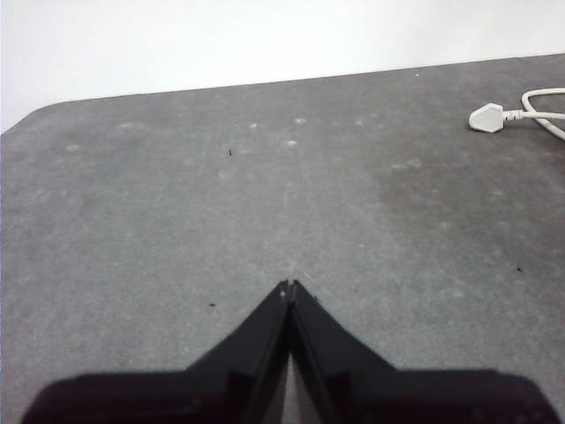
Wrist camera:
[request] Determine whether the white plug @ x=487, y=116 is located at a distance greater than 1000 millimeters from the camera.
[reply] No
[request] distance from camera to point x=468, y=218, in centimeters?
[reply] 34.1 centimeters
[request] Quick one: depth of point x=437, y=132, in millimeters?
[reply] 488 millimeters
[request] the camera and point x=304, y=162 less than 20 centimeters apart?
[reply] No
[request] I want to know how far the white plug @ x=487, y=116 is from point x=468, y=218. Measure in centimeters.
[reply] 19.6 centimeters
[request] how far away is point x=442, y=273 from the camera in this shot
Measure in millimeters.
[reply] 288 millimeters
